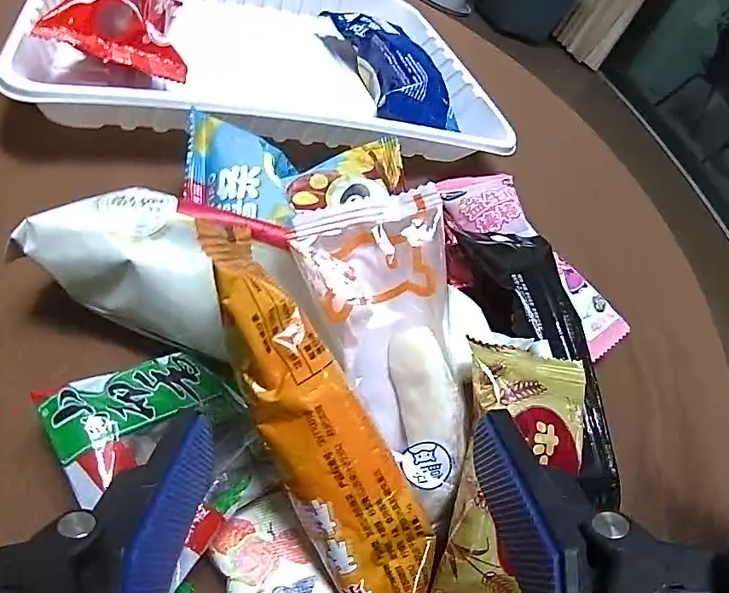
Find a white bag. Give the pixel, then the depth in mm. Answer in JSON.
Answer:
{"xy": [120, 269], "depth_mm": 147}

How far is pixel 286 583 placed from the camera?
0.133 metres

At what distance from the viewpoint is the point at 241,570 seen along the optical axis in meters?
0.132

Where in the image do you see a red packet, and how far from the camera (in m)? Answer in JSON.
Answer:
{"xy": [107, 21], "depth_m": 0.217}

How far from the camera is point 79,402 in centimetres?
13.0

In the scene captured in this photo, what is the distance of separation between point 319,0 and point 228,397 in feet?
1.146

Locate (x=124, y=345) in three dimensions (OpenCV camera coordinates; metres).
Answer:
(-0.086, 0.018, 0.173)

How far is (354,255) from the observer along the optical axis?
15.7 centimetres

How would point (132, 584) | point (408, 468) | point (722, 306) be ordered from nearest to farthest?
point (132, 584) → point (408, 468) → point (722, 306)

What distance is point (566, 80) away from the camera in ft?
7.471

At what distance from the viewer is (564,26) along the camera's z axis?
2507mm

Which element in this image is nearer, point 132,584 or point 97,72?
point 132,584

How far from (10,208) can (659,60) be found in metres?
3.216

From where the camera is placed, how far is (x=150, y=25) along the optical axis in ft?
0.781

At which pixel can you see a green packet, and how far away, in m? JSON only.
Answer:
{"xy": [129, 414], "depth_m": 0.134}

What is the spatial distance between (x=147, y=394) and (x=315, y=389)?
0.178ft

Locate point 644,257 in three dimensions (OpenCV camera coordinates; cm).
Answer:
(19.5, -2.7, 32.9)

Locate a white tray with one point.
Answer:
[257,124]

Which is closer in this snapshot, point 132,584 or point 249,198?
point 132,584

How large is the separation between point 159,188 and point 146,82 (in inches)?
2.69

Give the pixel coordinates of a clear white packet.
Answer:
(393, 320)

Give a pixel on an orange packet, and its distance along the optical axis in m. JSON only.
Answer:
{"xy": [325, 422], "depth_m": 0.124}

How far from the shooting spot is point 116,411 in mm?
133
